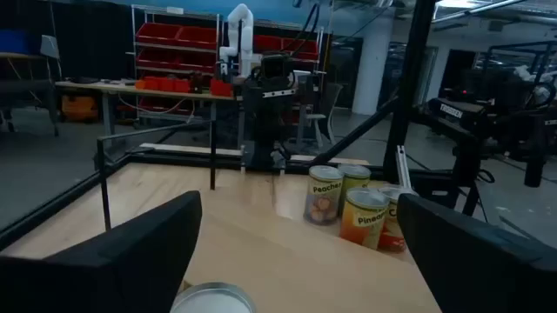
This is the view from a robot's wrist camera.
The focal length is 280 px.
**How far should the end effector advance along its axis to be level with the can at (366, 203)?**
28.6 centimeters

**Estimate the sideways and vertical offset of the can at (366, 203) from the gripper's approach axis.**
12.1 centimeters right and 15.6 centimeters down

